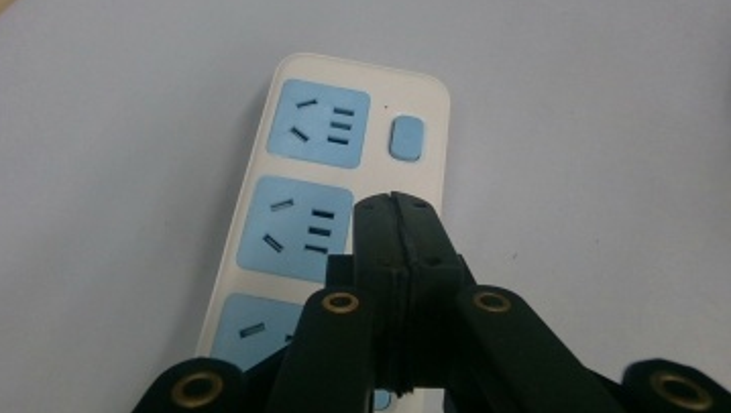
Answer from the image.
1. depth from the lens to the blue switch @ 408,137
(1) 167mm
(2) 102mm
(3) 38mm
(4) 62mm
(1)
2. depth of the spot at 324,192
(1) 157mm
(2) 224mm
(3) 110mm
(1)
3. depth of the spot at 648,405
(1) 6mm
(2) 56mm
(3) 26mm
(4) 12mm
(2)
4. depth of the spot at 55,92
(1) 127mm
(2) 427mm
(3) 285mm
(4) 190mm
(4)
